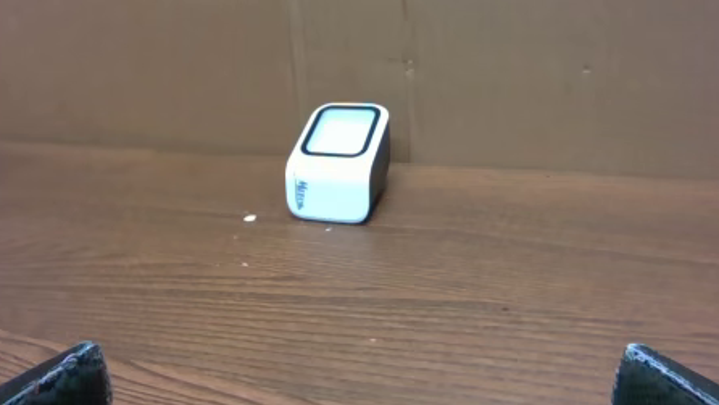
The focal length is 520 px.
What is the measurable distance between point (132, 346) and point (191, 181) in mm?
306

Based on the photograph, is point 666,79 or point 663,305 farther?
point 666,79

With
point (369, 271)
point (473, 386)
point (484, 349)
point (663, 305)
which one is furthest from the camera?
point (369, 271)

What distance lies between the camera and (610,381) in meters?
0.33

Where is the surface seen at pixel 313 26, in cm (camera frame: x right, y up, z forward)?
(-5.6, 21.6, 63.4)

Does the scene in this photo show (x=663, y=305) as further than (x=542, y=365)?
Yes

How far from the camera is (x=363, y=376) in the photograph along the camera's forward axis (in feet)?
1.15

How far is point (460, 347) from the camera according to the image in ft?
1.21

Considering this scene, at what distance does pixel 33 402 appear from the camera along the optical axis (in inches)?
2.95

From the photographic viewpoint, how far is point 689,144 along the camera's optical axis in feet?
1.84

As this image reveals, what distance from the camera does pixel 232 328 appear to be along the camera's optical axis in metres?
0.40

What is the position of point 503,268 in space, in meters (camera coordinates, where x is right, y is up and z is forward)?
(0.123, -0.056, 0.447)

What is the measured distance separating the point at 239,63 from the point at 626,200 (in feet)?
1.62

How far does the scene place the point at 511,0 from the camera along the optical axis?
553mm

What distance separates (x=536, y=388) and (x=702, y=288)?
178mm

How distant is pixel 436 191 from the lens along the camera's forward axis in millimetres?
590

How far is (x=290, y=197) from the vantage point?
1.775 feet

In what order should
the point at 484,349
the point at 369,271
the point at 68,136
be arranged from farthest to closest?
the point at 68,136, the point at 369,271, the point at 484,349

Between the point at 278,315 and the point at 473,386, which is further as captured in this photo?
the point at 278,315

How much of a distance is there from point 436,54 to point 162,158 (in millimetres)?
413

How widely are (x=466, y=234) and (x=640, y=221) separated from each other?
0.548ft

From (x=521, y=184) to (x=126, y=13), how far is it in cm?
57.3

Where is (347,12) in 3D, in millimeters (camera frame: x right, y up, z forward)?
(-14, 227, 614)
